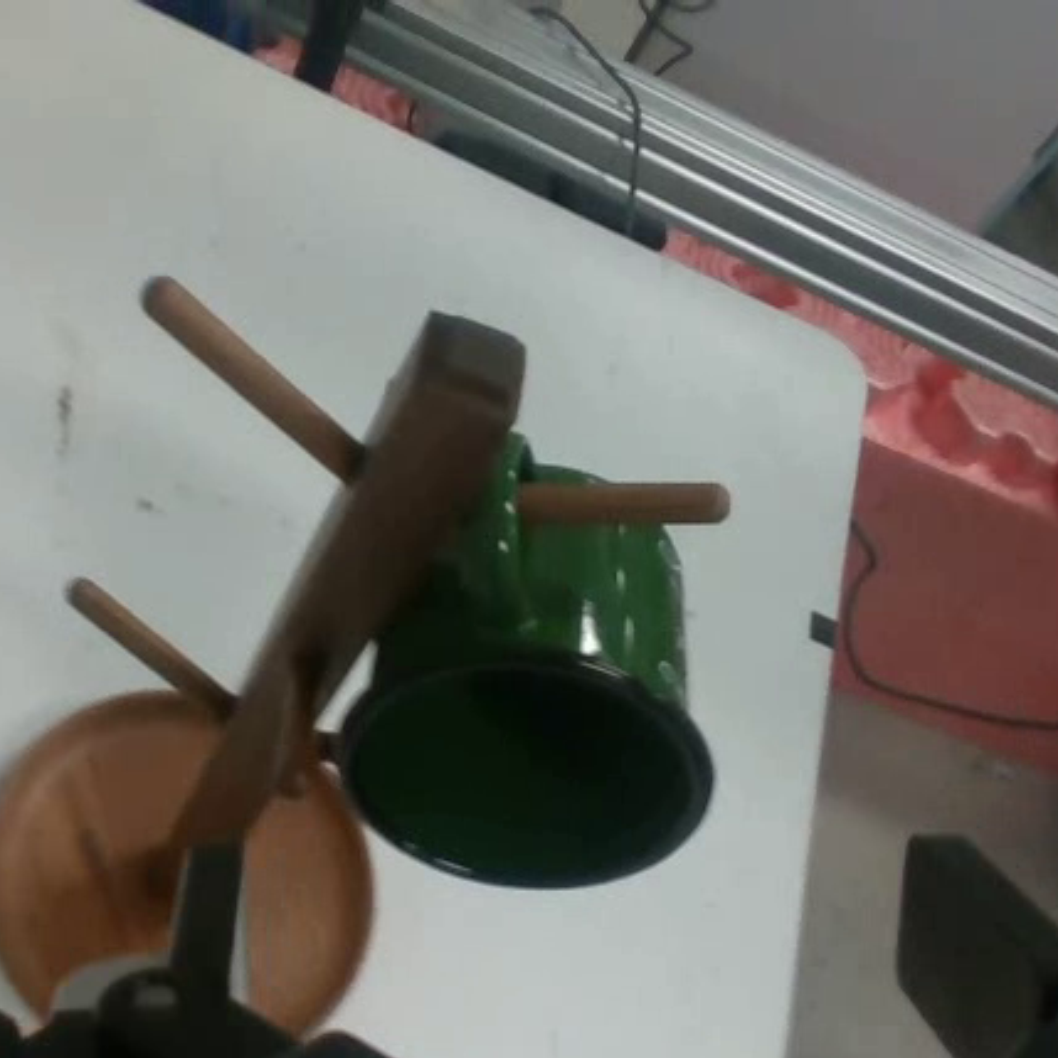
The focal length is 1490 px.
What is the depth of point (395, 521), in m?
0.336
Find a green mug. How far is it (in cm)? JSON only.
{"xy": [524, 750], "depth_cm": 40.5}
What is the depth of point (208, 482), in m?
0.667
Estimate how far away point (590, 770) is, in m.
0.393
